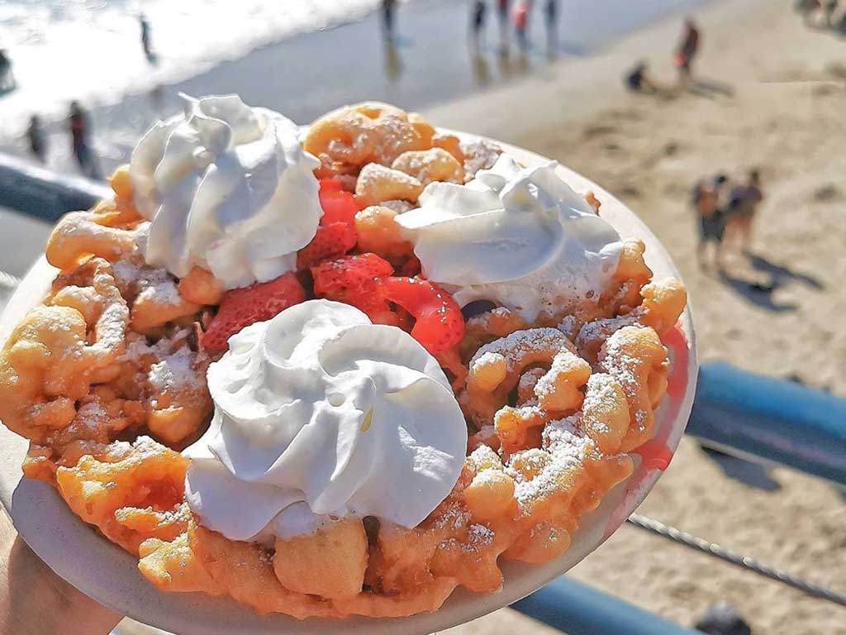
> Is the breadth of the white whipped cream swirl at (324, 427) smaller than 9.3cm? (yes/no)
Yes.
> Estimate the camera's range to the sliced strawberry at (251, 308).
About 38.3cm.
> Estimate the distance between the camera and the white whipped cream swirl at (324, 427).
About 34.1cm.
